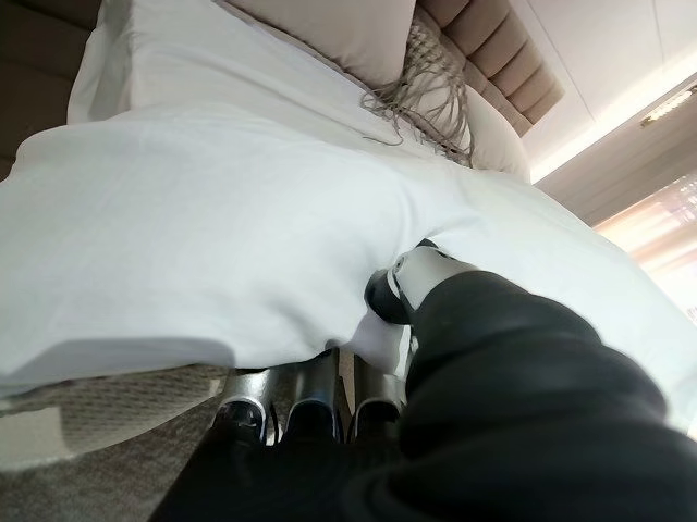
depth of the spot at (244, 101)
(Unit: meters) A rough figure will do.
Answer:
0.46m
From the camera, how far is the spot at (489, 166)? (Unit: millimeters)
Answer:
1172mm
